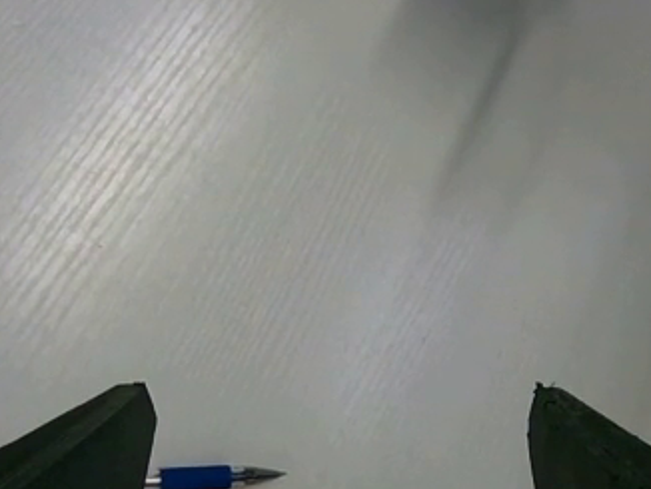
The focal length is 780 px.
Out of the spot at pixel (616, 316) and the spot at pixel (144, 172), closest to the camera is the spot at pixel (144, 172).
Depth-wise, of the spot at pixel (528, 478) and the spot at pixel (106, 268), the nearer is the spot at pixel (106, 268).
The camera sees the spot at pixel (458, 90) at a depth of sixteen inches.
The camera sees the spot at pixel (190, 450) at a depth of thirteen inches.
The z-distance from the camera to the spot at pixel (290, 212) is fourteen inches.
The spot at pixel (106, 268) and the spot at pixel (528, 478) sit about nine inches from each other.
